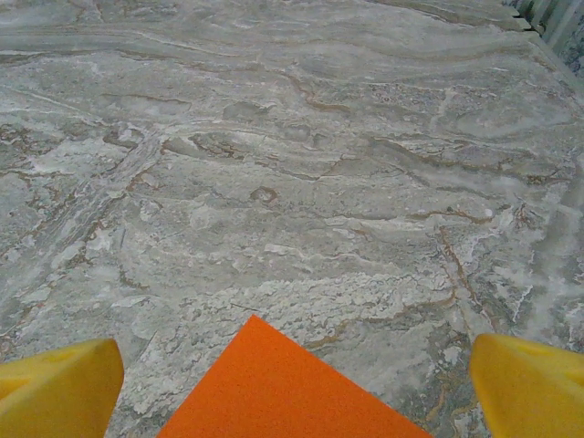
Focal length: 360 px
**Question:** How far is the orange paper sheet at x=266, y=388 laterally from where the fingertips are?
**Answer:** Left 11 mm.

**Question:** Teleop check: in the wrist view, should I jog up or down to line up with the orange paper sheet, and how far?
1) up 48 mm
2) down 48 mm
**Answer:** 2) down 48 mm

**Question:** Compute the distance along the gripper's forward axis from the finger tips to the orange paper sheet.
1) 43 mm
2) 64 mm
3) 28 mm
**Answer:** 3) 28 mm

